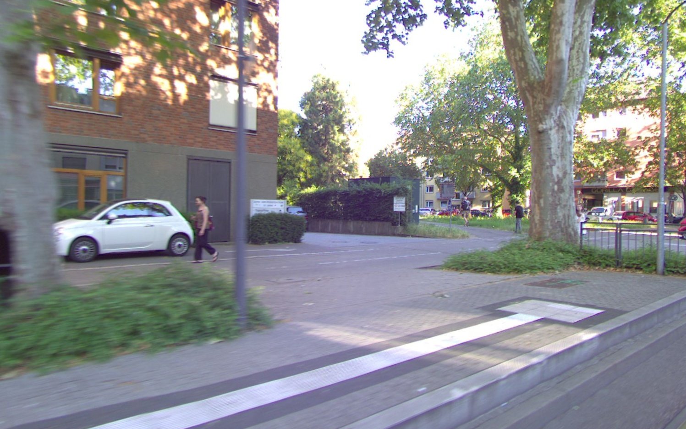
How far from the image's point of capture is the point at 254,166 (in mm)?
17922

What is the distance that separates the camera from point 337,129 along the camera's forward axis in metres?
45.5

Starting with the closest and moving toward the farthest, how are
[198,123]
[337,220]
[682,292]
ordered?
[682,292]
[198,123]
[337,220]

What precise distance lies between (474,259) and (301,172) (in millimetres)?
34075

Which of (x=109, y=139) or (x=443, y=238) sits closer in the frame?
(x=109, y=139)

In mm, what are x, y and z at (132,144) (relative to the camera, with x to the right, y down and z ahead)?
(-6961, -2231, 14924)

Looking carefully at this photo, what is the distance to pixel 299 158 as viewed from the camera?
42.6 meters

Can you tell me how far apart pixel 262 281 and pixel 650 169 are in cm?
6652

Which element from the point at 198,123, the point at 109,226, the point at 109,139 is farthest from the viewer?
the point at 198,123

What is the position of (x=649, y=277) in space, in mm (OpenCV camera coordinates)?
(5286, 1038, 7913)

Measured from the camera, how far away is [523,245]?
391 inches

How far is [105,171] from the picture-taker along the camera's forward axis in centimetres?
1456

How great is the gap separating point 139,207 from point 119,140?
363 centimetres

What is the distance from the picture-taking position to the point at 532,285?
7.05 meters

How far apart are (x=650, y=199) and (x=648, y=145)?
27.1ft

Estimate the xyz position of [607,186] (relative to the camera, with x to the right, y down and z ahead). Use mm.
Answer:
(36871, -3713, 63694)

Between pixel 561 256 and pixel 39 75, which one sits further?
pixel 561 256

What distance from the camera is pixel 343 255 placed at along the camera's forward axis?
13.4 m

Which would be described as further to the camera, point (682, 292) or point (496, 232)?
point (496, 232)

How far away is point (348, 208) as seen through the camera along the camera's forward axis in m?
26.6

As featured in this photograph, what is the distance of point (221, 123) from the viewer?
16.9 meters

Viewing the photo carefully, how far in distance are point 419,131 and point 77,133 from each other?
163ft

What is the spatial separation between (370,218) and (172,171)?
40.4ft
